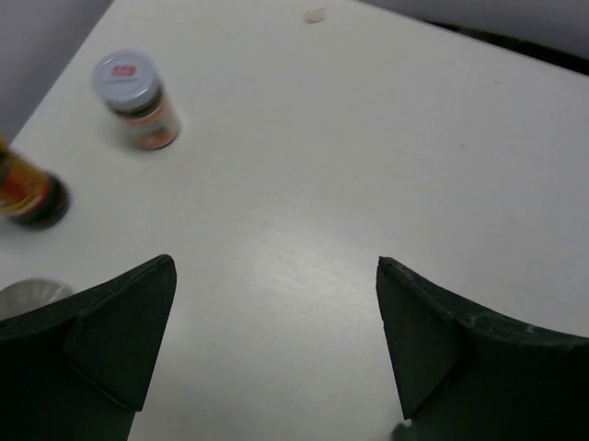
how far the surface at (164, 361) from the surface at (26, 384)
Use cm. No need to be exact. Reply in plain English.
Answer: About 32 cm, straight-line.
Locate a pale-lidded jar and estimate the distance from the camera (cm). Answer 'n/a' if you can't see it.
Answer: (136, 99), 34 cm
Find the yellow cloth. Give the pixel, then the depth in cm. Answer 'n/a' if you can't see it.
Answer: n/a
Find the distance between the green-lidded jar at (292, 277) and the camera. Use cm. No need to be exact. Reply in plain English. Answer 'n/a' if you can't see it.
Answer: n/a
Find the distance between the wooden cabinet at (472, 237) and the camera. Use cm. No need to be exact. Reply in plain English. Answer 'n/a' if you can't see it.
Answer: n/a
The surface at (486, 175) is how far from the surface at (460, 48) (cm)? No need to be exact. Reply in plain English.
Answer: Best guess: 19 cm.
